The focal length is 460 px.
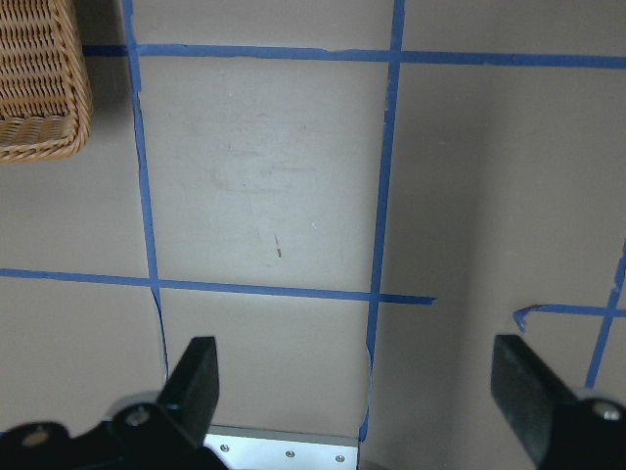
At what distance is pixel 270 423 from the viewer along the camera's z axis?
556 mm

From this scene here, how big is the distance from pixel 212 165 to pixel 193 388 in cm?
35.8

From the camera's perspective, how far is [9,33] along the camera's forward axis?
16.19 inches

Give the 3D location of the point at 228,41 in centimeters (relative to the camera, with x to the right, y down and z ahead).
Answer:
(-8.3, -17.2, 41.1)

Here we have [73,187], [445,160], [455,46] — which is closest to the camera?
[455,46]

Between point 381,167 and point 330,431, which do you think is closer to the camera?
point 381,167

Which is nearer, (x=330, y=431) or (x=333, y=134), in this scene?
(x=333, y=134)

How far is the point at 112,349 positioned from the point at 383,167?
14.85 inches

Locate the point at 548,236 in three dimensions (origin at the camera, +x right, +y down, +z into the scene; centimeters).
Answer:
(22.2, 0.3, 44.7)

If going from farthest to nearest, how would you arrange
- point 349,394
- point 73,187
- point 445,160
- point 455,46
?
point 349,394 > point 73,187 > point 445,160 > point 455,46

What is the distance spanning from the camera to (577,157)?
0.419 m

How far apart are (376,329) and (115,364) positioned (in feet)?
1.025

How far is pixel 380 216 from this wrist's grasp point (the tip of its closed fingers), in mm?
305

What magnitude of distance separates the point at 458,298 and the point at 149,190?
0.337m

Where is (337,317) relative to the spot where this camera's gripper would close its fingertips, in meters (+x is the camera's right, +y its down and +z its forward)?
(0.007, 0.053, 0.339)

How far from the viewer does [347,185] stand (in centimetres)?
44.7

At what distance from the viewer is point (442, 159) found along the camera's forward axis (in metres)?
0.430

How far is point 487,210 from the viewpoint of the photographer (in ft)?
1.454

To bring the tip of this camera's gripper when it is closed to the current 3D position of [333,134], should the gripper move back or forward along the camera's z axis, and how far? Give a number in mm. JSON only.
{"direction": "forward", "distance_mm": 272}

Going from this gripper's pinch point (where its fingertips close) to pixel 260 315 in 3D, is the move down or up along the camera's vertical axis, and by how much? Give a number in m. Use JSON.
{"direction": "down", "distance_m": 0.052}

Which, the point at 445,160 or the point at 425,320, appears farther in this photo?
the point at 425,320

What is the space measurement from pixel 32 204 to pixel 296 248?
0.283 metres

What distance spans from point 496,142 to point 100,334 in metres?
0.477

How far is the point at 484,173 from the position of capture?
1.416 feet

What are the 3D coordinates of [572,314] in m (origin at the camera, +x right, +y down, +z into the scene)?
(0.261, 0.084, 0.473)

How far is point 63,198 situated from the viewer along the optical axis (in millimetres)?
476

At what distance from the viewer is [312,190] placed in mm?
452
